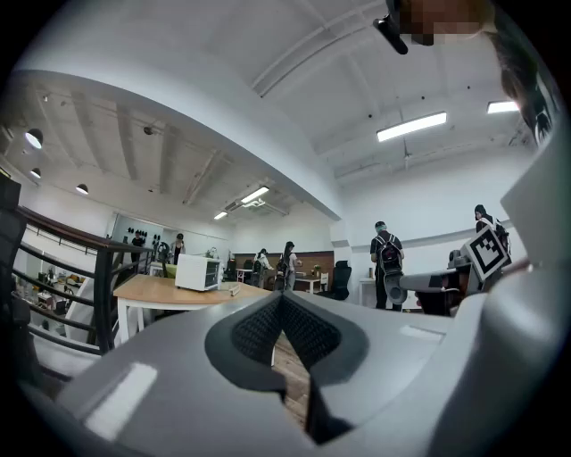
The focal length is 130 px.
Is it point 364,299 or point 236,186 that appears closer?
point 364,299

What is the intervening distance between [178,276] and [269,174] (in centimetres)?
150.2

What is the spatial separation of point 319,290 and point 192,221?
19.354 ft

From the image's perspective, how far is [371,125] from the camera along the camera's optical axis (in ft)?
6.203

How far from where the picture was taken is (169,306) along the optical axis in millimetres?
567

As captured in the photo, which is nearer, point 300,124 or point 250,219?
point 300,124

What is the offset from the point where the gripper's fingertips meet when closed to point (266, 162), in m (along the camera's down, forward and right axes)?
(-0.808, 1.375, -0.187)

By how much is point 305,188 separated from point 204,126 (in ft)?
5.089

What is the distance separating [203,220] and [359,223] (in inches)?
248.15

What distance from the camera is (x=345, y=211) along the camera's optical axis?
330.3 cm

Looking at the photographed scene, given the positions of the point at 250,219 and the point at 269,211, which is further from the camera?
the point at 250,219

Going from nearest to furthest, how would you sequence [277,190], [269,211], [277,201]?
[277,190], [277,201], [269,211]

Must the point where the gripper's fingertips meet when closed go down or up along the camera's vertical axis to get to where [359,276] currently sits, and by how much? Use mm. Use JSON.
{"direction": "down", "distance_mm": 1113}

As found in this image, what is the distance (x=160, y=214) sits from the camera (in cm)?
463.6

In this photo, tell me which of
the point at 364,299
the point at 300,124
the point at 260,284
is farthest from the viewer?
the point at 260,284

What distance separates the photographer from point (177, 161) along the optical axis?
10.435 ft

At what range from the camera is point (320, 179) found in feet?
8.333

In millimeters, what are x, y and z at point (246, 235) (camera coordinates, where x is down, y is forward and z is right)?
(427, 6190, -1641)

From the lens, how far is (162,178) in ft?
12.511

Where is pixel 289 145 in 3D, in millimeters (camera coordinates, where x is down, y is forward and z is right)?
(-1258, 1919, 124)

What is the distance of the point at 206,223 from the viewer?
5953mm

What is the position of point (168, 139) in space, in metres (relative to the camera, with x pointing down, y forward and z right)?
(-2.177, 2.418, -2.847)

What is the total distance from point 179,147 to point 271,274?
4753 millimetres

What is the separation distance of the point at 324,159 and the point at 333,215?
1314 millimetres

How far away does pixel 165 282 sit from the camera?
0.916 m

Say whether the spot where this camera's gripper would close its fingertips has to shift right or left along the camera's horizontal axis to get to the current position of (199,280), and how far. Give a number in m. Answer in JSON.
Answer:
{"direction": "left", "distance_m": 0.624}

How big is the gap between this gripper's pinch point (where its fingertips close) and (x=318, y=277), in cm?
361.1
